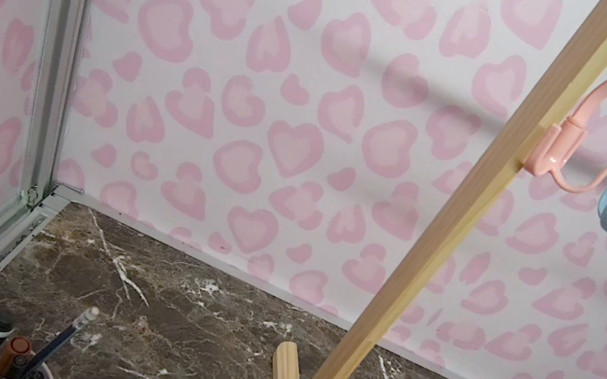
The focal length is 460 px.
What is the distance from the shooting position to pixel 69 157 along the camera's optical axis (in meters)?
0.627

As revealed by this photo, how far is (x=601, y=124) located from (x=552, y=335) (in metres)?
0.306

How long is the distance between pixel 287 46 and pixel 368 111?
4.74 inches

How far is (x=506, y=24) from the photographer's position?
53.1 centimetres

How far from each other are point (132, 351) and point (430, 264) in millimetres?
318

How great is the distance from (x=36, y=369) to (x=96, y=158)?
0.392 meters

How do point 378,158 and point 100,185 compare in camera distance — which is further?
point 100,185

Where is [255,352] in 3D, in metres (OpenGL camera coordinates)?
(-0.060, -0.188, -0.543)

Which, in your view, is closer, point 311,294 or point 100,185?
point 100,185

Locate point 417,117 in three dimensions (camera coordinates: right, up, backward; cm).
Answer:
(13.7, 7.8, -57.6)

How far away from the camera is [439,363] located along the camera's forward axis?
0.727 meters

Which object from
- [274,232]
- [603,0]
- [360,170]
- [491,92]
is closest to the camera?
[603,0]

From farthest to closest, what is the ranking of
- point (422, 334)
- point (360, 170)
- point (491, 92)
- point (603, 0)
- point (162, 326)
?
point (422, 334)
point (360, 170)
point (491, 92)
point (162, 326)
point (603, 0)

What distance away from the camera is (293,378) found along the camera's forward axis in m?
0.524

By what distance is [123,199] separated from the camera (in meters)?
0.647

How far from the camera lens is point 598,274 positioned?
645mm

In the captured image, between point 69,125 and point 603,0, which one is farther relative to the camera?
point 69,125

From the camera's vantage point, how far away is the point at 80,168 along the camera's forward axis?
2.079 ft

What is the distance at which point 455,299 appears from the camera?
67.9 cm

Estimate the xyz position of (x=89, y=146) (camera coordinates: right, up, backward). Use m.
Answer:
(-0.292, 0.051, -0.618)

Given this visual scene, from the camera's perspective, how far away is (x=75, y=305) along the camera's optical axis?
475 millimetres

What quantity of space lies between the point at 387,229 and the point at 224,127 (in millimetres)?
255

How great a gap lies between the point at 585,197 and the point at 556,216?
3.9 centimetres
